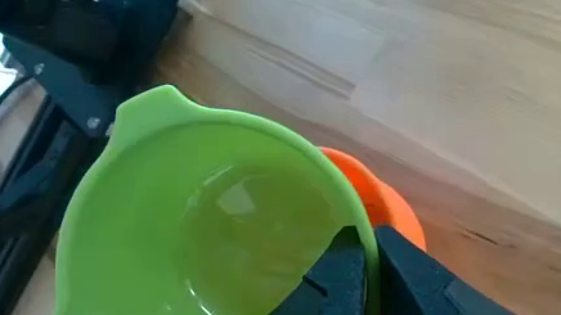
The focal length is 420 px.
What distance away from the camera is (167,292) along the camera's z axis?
0.125m

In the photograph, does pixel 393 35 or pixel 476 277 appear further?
pixel 393 35

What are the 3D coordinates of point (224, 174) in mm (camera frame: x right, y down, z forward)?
(-16, 5, 125)

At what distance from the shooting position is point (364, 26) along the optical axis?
0.230 m

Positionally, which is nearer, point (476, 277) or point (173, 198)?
point (173, 198)

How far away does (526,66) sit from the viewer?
0.175 m

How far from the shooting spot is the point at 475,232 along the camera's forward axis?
172 millimetres

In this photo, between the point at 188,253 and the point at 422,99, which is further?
the point at 422,99

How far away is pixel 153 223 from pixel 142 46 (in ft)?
0.706

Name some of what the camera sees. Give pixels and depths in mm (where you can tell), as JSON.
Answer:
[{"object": "orange cup", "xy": [396, 217]}, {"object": "green measuring cup", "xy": [206, 242], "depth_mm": 129}]

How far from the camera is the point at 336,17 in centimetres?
24.3

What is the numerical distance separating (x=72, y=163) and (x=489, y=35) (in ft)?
0.986

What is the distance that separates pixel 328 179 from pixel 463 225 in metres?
0.108

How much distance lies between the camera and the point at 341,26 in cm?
24.0

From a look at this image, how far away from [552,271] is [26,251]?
1.190 feet

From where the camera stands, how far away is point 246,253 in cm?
12.7

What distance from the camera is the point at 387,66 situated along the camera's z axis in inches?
8.50

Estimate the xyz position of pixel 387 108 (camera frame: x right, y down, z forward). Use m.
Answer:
(0.055, -0.025, 0.210)
